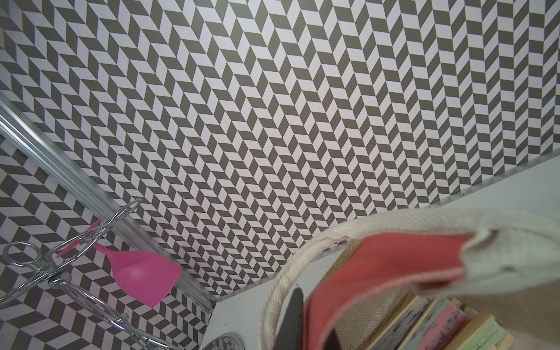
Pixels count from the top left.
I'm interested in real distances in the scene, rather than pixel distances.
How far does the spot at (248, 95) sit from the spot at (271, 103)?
4.3 cm
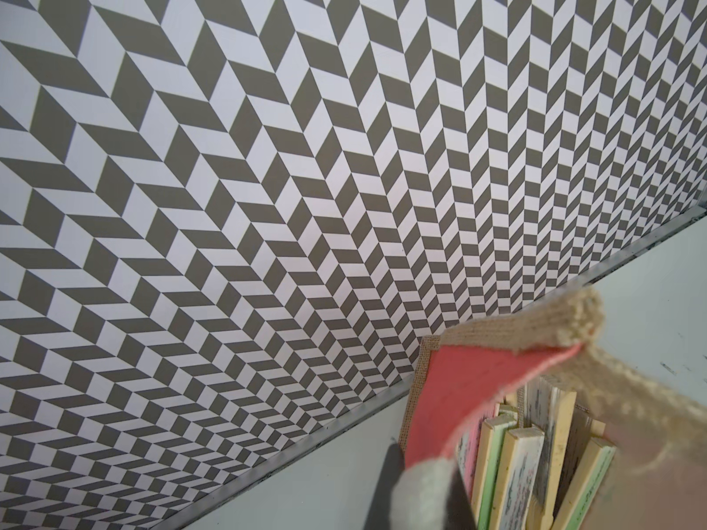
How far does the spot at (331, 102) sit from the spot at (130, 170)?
14.3 cm
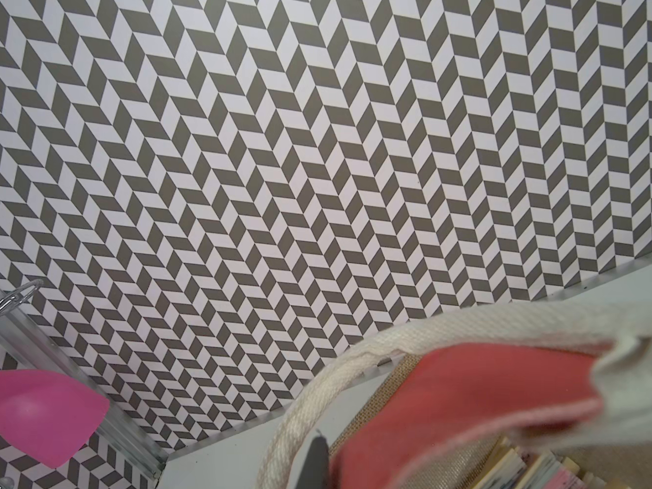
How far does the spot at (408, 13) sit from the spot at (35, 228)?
47.7 cm
